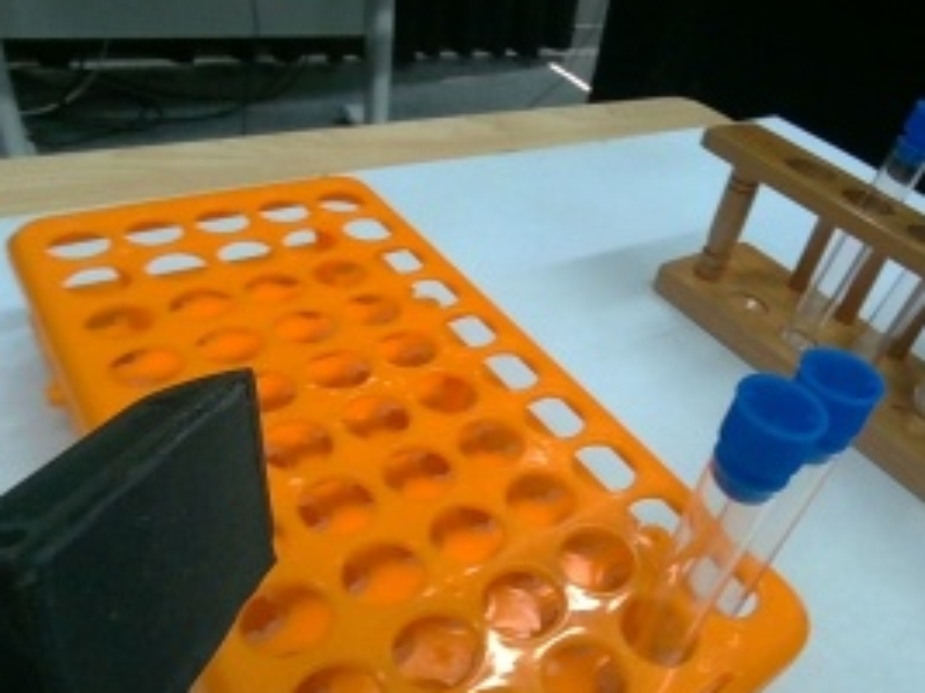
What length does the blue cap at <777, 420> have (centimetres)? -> 2.2cm
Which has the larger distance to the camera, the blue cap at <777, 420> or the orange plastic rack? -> The orange plastic rack
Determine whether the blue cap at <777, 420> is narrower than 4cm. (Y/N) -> Y
